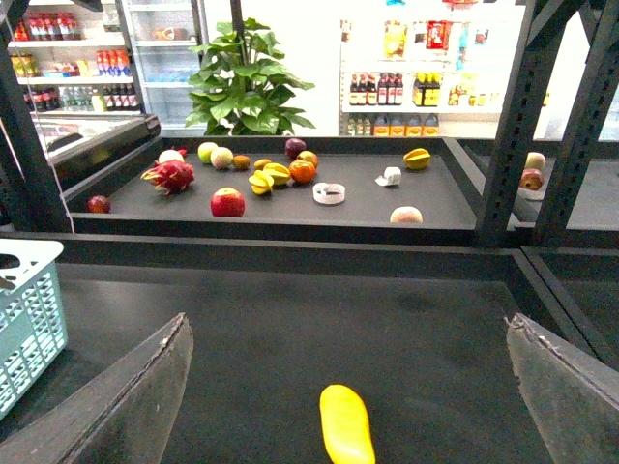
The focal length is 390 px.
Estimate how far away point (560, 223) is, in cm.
80.3
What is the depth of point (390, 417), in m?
0.550
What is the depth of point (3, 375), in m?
0.519
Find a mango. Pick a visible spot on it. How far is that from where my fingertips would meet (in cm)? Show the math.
Where the fingertips would meet: pixel (340, 323), depth ≈ 10.0 cm
Mango: pixel (346, 423), depth ≈ 48.8 cm
Ahead = object depth − fingertip depth = 48.8 − 10.0 = 38.8 cm
Right of the fingertips ≈ 3.9 cm
Down from the fingertips ≈ 21.6 cm
Distance = √(ahead² + right² + down²) = √(38.8² + 3.9² + 21.6²) = 44.6 cm
